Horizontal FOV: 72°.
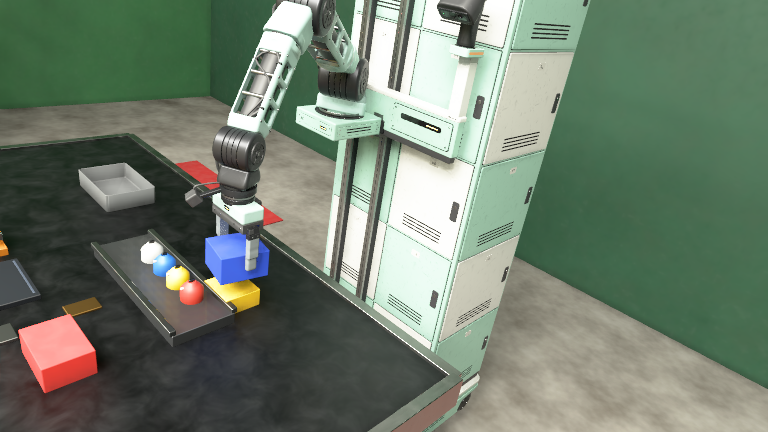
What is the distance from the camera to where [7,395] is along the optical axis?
0.826m

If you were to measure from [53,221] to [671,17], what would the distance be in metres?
2.635

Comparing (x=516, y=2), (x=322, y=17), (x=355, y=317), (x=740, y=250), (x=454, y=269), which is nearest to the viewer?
(x=322, y=17)

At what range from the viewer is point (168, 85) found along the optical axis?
520.6 cm

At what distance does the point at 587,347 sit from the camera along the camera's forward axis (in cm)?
260.2

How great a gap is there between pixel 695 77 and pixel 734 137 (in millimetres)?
327

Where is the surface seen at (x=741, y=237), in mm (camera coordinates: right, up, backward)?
(1673, -101, -2461)

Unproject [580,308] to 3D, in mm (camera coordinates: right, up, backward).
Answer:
(1090, -513, -2916)

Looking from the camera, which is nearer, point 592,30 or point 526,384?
point 526,384

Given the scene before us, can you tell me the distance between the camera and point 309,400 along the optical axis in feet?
2.987

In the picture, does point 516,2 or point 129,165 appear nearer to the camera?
point 516,2

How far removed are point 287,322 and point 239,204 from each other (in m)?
0.272

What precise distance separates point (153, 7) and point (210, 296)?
460.8 centimetres

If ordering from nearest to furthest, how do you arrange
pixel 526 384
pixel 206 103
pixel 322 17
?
pixel 322 17 → pixel 526 384 → pixel 206 103

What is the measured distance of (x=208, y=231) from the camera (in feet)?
4.503

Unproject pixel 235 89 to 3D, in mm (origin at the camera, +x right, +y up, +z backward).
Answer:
(-1470, 1253, -5207)

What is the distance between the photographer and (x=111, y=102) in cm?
488.8

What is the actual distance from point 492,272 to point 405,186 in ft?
1.399

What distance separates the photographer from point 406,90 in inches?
59.38

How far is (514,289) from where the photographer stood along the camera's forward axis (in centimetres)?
299.0

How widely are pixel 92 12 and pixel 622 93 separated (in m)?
4.260

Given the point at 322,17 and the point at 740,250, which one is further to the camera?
the point at 740,250

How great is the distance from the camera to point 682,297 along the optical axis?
2701mm
